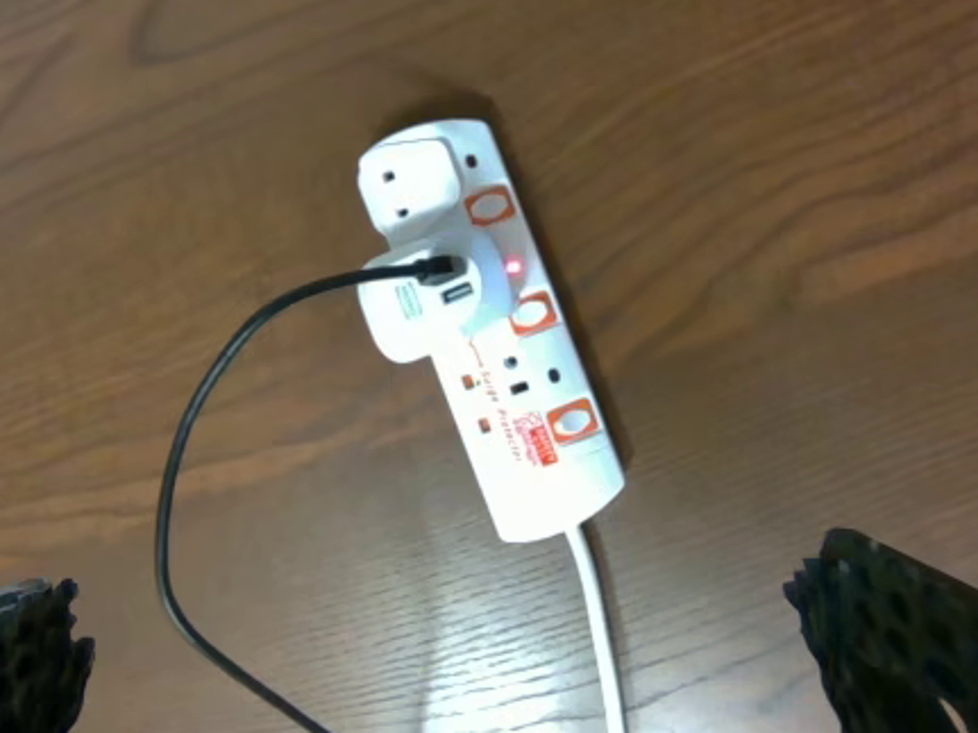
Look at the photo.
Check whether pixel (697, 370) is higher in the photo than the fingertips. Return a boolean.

True.

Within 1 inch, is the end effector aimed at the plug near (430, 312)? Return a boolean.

false

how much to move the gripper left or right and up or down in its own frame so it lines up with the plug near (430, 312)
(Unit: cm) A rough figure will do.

The sideways and vertical offset from the gripper's axis to the plug near (430, 312) is 1 centimetre right and 5 centimetres down.

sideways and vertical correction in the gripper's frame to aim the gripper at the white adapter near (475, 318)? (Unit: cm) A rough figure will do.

Move the gripper 3 centimetres right and 5 centimetres down.

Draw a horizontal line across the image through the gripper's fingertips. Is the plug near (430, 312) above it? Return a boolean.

True.

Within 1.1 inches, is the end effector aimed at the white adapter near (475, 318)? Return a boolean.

false

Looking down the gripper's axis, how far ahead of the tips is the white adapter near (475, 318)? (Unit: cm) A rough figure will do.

Around 23 centimetres forward.

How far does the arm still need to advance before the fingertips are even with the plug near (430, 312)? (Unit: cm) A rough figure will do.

23 centimetres more.

